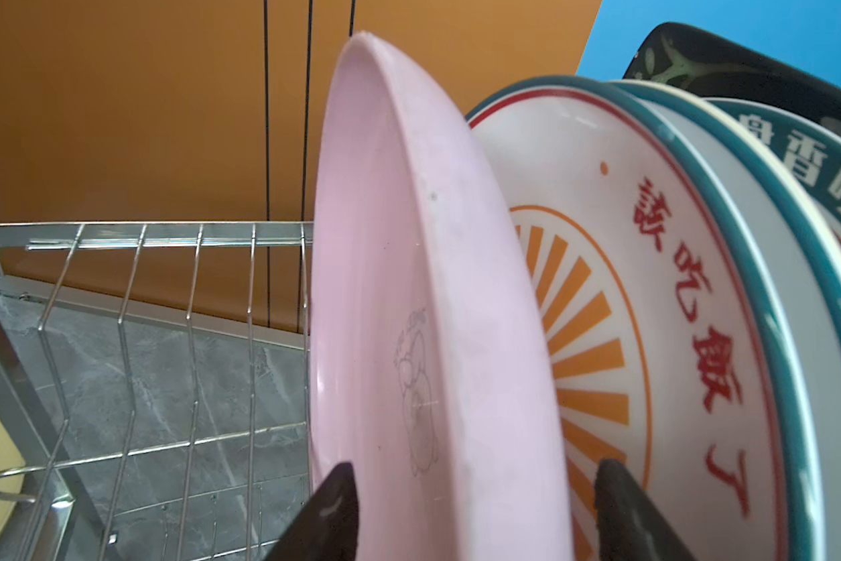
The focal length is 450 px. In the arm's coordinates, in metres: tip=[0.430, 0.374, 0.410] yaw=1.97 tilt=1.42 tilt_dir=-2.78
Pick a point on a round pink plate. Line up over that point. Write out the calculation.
Round pink plate: at (441, 324)
Where the gripper would land: (472, 483)
Error right in the image ≈ -0.014 m
Error up in the image ≈ -0.003 m
Image right, in the arm's axes = (cos(yaw), sin(yaw)) = (cos(1.97), sin(1.97)) = (-0.389, 0.921)
Image up, in the arm's axes = (-sin(yaw), cos(yaw)) = (-0.921, -0.389)
Move = error right × image right + error up × image up = -0.014 × (-0.389, 0.921) + (-0.003) × (-0.921, -0.389) = (0.008, -0.012) m
Goal = tip + move = (0.430, 0.374) + (0.008, -0.012) = (0.438, 0.362) m
Distance to move = √(0.008² + (-0.012)²) = 0.014 m
Lined up before moving (within 0.02 m)? 0.014 < 0.02, so yes
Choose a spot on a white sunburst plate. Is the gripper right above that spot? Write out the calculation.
White sunburst plate: at (615, 324)
Where the gripper would land: (472, 483)
Error right in the image ≈ 0.037 m
Error up in the image ≈ 0.036 m
Image right, in the arm's axes = (cos(yaw), sin(yaw)) = (cos(1.97), sin(1.97)) = (-0.389, 0.921)
Image up, in the arm's axes = (-sin(yaw), cos(yaw)) = (-0.921, -0.389)
Move = error right × image right + error up × image up = 0.037 × (-0.389, 0.921) + 0.036 × (-0.921, -0.389) = (-0.048, 0.020) m
Goal = tip + move = (0.430, 0.374) + (-0.048, 0.020) = (0.382, 0.394) m
Distance to move = √((-0.048)² + 0.020²) = 0.052 m
Lined up (within 0.02 m)? 0.052 ≥ 0.02, so no
